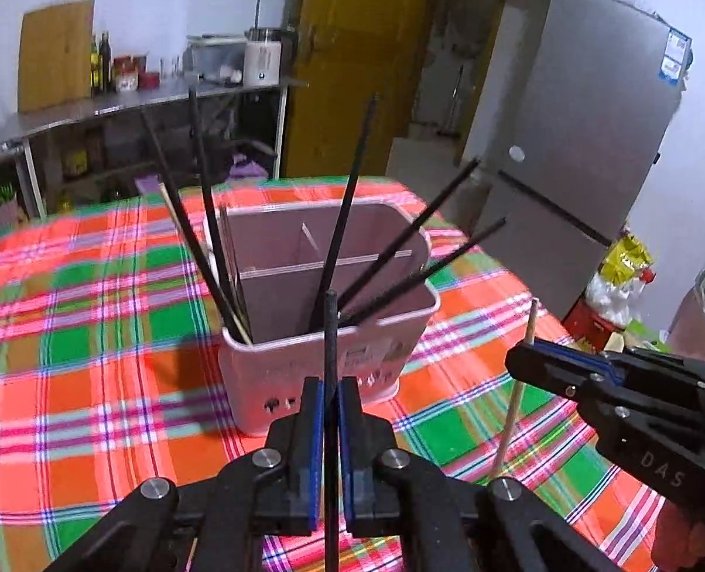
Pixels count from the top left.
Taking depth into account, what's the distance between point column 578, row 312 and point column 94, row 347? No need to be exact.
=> Approximately 1.48 m
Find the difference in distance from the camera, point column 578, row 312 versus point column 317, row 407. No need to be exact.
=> Approximately 1.12 m
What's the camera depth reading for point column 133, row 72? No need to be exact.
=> Approximately 1.07 m
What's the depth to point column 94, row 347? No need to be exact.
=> Approximately 0.27 m
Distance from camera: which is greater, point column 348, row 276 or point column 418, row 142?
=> Point column 418, row 142
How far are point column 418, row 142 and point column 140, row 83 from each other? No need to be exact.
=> Approximately 2.77 m
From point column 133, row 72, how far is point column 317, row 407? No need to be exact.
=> Approximately 1.58 m
